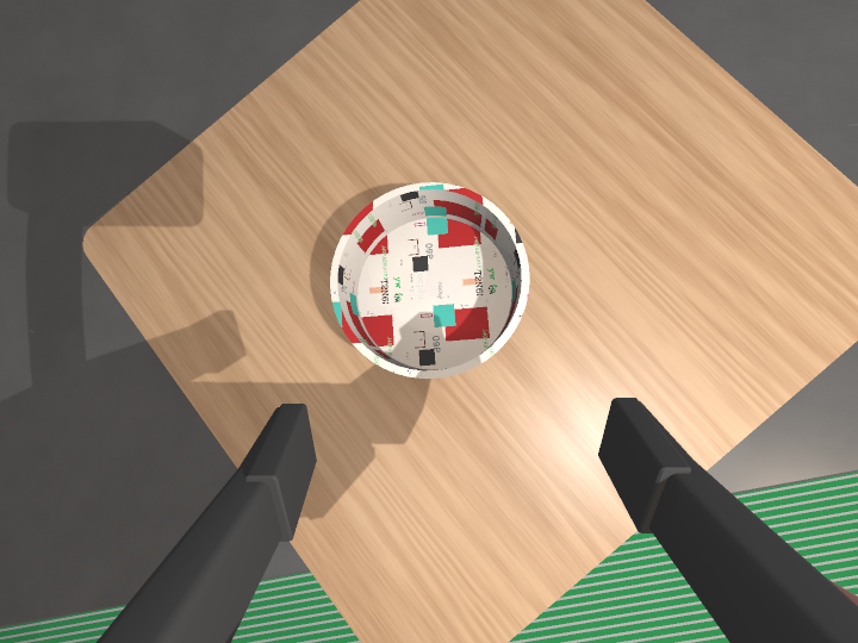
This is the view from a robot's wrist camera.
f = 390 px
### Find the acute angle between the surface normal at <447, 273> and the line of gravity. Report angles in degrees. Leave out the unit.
0

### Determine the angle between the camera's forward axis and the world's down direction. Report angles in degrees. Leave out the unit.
8

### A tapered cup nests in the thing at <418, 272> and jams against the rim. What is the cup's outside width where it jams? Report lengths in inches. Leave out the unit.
4.1

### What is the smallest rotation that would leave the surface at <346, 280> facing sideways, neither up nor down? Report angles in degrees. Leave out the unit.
0

